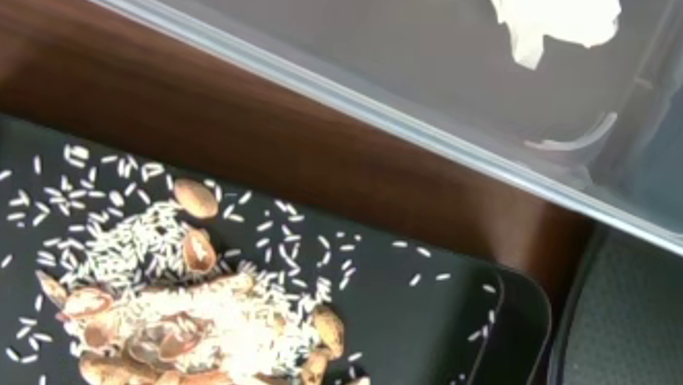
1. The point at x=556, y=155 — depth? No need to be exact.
approx. 12 inches
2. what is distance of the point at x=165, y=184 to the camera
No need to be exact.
approx. 12 inches
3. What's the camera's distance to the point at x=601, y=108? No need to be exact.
approx. 12 inches
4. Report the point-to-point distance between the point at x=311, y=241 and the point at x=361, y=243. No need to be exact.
approx. 1 inch
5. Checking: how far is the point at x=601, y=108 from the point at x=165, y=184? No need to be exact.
approx. 8 inches
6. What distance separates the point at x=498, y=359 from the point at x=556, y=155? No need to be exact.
approx. 4 inches
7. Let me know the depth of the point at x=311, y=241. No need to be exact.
approx. 12 inches
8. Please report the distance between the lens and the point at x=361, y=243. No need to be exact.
approx. 12 inches
